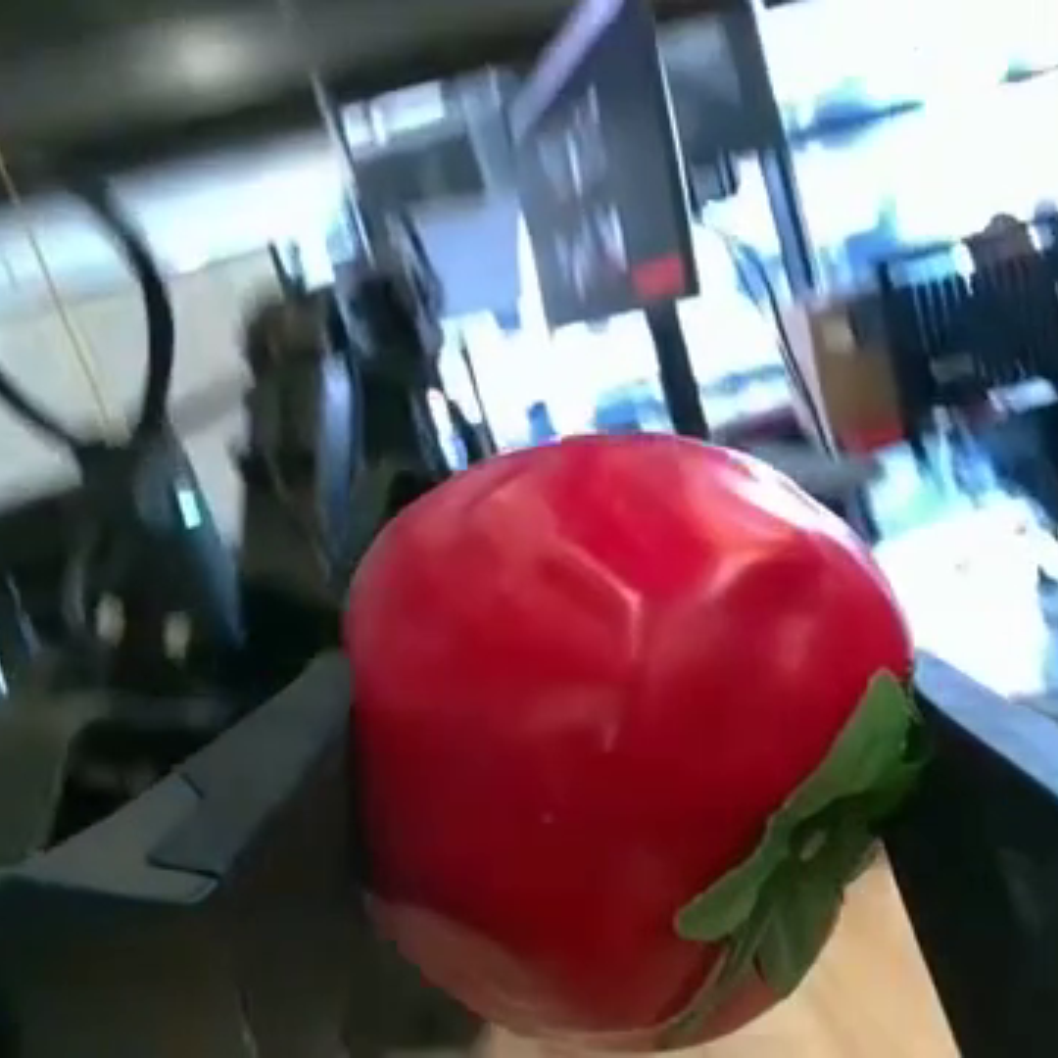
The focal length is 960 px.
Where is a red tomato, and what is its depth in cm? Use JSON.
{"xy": [627, 627], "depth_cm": 8.6}
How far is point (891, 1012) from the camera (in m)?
0.443
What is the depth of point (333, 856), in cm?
8.4
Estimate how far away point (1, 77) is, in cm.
299.8
